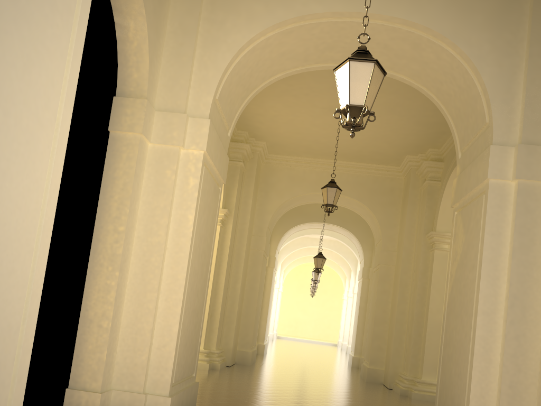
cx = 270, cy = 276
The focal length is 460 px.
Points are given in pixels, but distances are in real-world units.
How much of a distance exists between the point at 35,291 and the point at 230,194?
34.3ft

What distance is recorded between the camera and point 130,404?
563 cm

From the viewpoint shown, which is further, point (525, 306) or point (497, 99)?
point (497, 99)

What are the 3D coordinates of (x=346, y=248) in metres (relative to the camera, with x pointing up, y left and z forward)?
(1.69, -4.56, 27.83)

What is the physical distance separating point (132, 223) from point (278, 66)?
3.43 m

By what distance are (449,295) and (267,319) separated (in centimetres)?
1240

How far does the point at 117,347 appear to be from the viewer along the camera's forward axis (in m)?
5.75

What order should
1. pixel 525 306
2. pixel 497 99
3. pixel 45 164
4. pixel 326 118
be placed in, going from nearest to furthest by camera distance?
pixel 45 164
pixel 525 306
pixel 497 99
pixel 326 118

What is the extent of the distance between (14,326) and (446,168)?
11587 millimetres

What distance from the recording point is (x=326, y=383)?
488 inches

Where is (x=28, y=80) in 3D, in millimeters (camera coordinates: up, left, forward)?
(1023, 1261, 2408)

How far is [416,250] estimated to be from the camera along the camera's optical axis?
1288cm

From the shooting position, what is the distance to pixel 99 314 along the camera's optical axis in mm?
5497

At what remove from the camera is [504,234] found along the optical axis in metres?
5.62

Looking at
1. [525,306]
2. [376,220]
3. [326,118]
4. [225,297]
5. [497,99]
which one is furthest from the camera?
[376,220]

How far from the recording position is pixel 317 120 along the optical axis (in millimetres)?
11639

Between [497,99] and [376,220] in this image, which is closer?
[497,99]

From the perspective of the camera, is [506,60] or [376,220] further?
[376,220]

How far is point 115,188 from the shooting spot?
563 centimetres

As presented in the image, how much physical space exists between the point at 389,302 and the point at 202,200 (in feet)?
30.1

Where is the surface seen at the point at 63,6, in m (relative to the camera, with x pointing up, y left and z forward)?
(1.54, 1.18, 2.63)

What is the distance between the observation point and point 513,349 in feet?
17.7

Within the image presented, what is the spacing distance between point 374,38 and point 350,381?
9.33 metres
